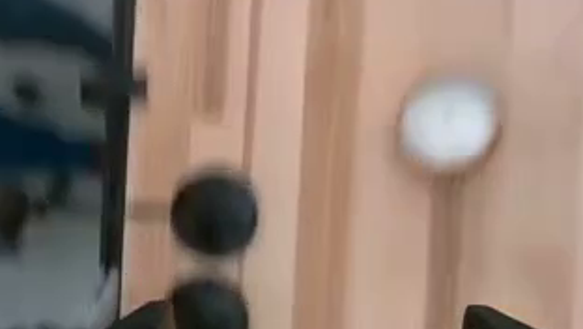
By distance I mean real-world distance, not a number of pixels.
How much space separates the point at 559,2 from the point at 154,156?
0.965 ft

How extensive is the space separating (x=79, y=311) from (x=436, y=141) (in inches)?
48.54

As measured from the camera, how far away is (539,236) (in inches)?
14.87

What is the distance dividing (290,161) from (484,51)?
0.476ft

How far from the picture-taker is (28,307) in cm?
143.5

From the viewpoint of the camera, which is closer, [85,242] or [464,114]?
[464,114]

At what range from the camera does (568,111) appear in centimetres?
38.3

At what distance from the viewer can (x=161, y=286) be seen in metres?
0.449

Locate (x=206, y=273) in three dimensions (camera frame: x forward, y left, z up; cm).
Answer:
(43.9, 6.3, -8.1)

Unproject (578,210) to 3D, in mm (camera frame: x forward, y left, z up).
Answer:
(374, -173, -28)

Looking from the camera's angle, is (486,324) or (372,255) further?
(372,255)

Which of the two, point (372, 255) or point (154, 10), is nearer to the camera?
point (372, 255)

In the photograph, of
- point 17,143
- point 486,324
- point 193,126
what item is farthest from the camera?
point 17,143

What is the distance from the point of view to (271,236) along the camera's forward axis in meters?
0.428

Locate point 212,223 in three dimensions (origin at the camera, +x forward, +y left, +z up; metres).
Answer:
(0.431, 0.057, -0.043)

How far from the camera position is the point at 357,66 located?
1.398 feet

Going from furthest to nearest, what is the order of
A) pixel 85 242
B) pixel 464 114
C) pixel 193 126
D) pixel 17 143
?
1. pixel 85 242
2. pixel 17 143
3. pixel 193 126
4. pixel 464 114

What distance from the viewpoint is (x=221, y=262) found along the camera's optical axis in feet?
1.430

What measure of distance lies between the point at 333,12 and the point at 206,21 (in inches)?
3.81

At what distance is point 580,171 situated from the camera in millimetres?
377

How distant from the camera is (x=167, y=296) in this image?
17.59 inches

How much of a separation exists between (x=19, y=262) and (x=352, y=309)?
1.288 m

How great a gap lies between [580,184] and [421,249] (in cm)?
10.2
